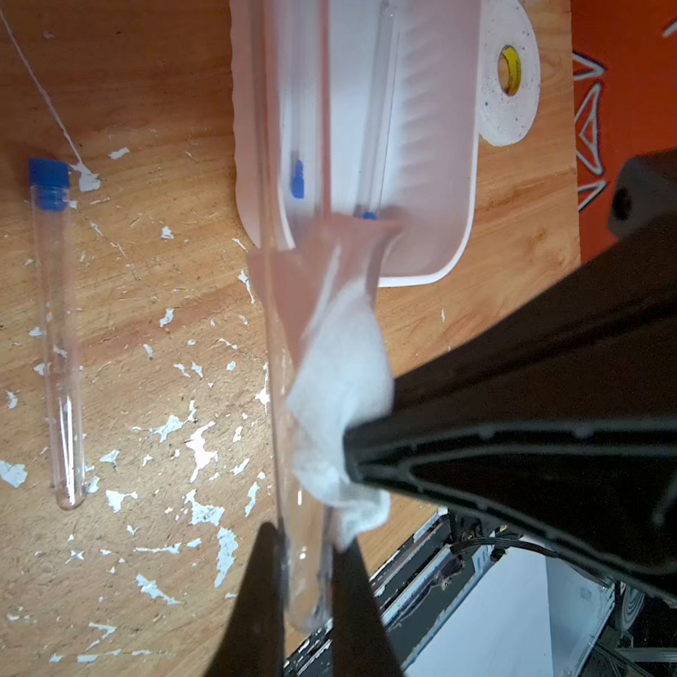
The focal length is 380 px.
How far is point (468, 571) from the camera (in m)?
0.437
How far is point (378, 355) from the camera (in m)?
0.094
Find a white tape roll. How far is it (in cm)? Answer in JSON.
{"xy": [504, 114], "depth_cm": 36.8}
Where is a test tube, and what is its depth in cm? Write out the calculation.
Position in the image: (49, 175)
Endpoints: (49, 160), (65, 509)
Size in the image = √((65 − 49)² + (509 − 160)²) = 349 px
Physical size ≈ 16.3 cm
Distance from the camera = focal length × physical size / size in the image = 380 × 16.3 / 349 = 17.7 cm
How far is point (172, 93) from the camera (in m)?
0.209
